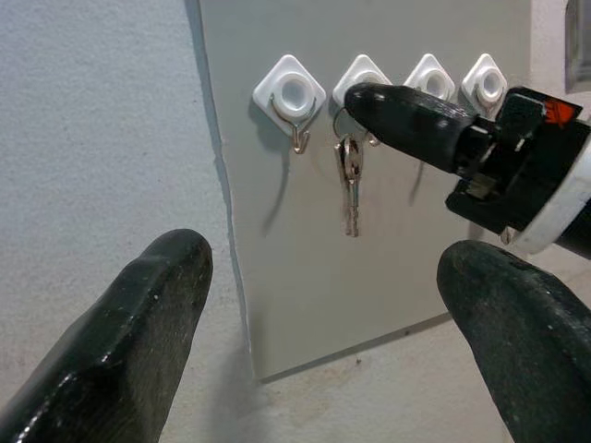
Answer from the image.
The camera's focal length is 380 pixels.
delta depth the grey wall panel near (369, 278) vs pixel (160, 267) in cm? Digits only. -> 23.2
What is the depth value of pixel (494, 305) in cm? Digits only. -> 7.7
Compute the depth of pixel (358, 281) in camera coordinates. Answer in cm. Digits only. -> 30.2
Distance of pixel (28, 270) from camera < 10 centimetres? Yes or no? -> no
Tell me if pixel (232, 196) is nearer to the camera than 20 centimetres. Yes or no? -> no
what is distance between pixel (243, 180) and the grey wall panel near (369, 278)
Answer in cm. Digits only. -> 13.3
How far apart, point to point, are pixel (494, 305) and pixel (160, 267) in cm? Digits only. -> 6.8
